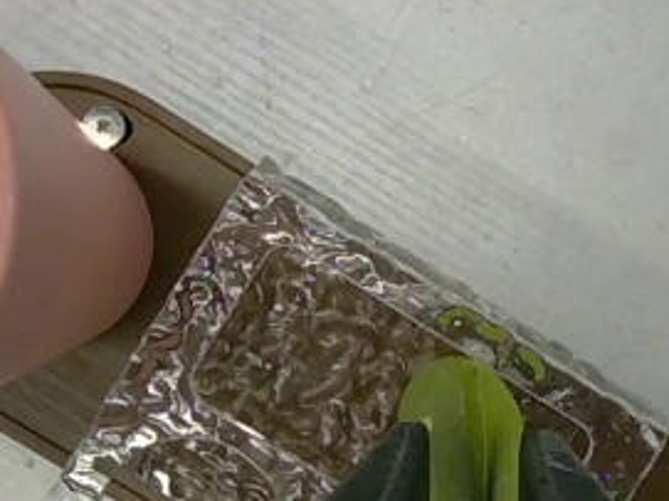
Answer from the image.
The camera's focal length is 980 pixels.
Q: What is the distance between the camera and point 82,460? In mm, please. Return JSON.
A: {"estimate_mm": 200}
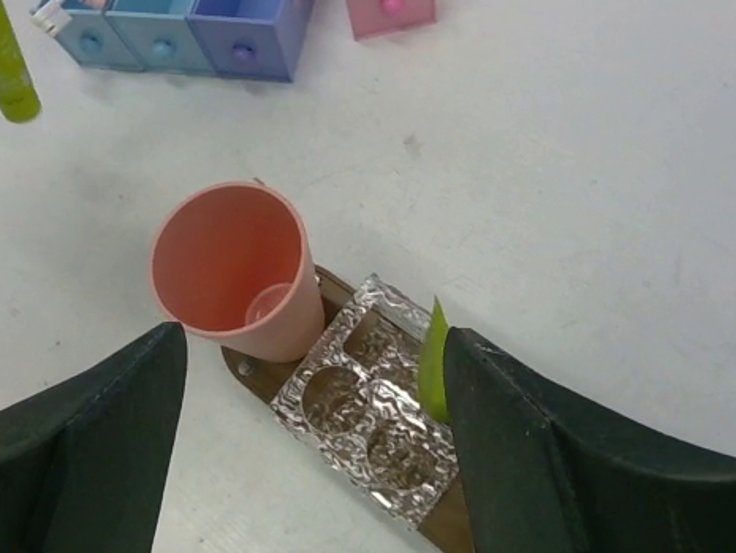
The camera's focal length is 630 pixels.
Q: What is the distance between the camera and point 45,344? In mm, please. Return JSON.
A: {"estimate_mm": 486}
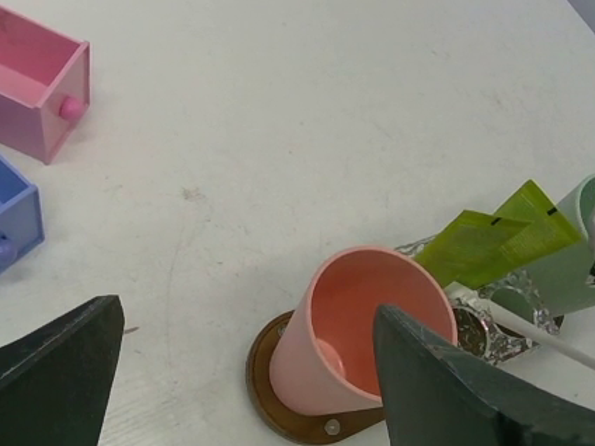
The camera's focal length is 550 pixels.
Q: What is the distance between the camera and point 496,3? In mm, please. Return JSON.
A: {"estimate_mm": 738}
